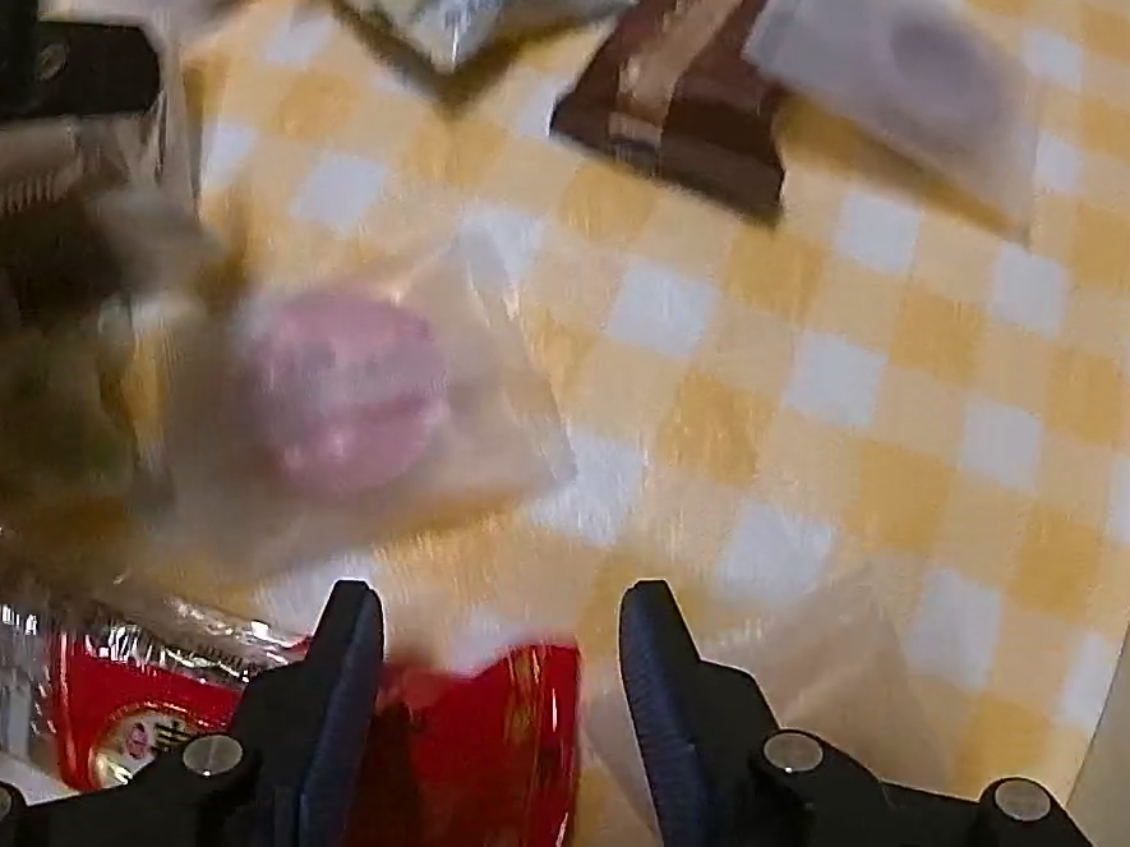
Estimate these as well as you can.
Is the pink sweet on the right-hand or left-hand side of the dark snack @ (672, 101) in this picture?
left
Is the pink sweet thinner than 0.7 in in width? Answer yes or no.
no
